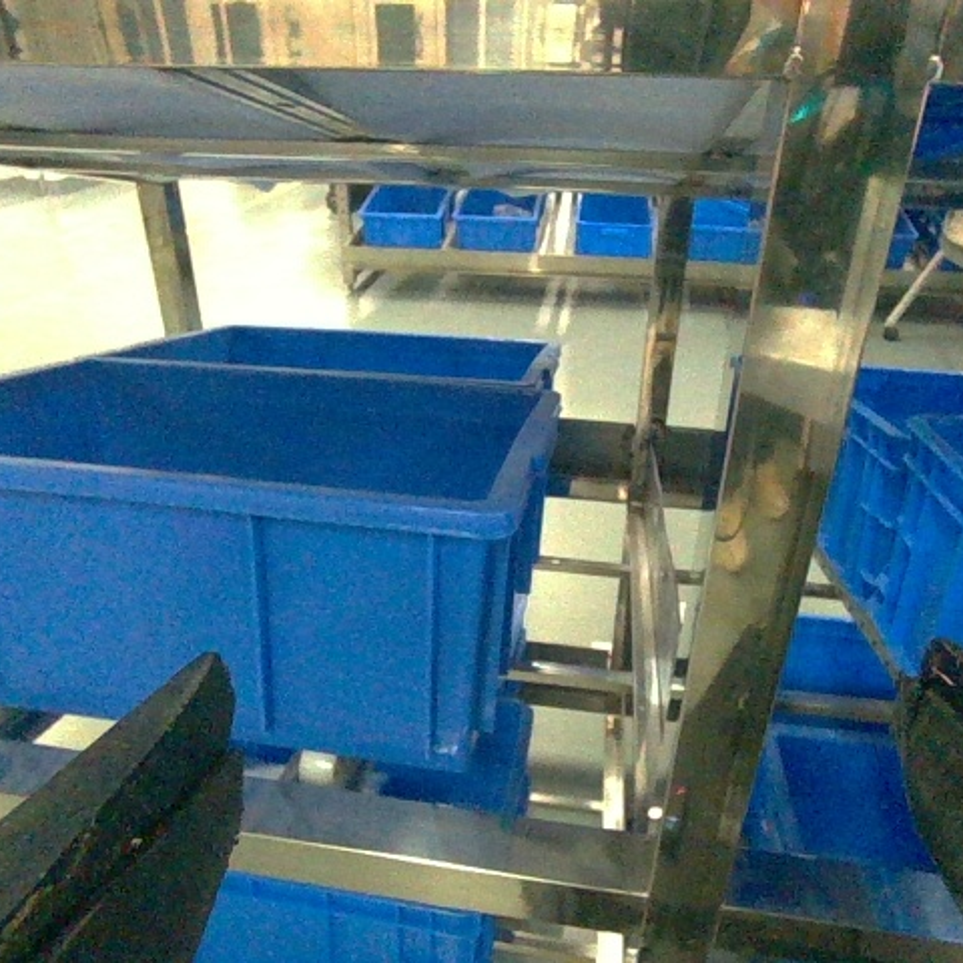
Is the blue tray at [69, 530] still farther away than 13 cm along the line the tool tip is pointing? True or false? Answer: True
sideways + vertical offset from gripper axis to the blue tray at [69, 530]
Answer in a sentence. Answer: Shift 24.8 cm to the left and 17.5 cm down.
